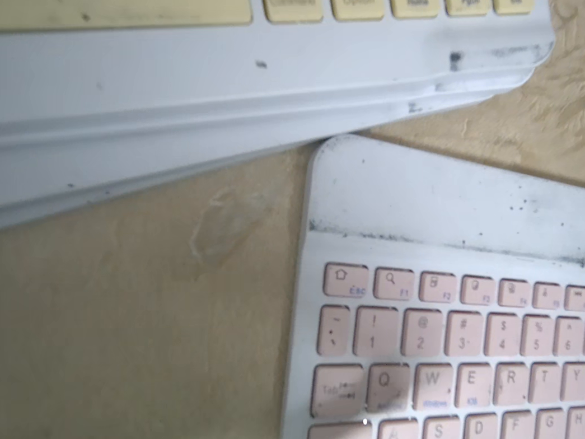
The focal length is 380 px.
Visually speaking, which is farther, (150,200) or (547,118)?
(547,118)

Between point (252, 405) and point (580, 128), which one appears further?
point (580, 128)

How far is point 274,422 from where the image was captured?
4.22 inches

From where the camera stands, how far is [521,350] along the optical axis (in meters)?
0.125

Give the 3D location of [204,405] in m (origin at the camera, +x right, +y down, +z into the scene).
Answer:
(-0.023, 0.047, 0.103)

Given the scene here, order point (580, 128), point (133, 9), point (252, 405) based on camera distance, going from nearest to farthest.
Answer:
point (133, 9)
point (252, 405)
point (580, 128)

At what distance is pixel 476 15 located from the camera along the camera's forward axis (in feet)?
0.338

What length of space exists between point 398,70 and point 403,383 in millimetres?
89

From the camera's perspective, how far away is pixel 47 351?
0.096m

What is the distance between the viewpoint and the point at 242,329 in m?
0.104

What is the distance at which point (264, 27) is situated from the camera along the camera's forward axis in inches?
3.58

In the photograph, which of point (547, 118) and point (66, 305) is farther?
point (547, 118)

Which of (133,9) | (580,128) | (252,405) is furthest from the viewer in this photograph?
(580,128)

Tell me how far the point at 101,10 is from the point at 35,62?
0.051 ft

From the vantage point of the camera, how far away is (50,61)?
0.083 metres

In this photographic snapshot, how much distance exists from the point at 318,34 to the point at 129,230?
6.4 centimetres

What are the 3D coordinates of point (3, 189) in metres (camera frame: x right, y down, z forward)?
(-0.060, -0.005, 0.091)

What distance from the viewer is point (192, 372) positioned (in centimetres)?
10.2

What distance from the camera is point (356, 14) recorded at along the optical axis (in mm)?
95

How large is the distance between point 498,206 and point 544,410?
78 mm

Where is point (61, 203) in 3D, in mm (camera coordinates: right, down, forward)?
(-50, -3, 94)

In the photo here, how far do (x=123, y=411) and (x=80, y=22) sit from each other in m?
0.083

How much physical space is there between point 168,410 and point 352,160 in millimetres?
80
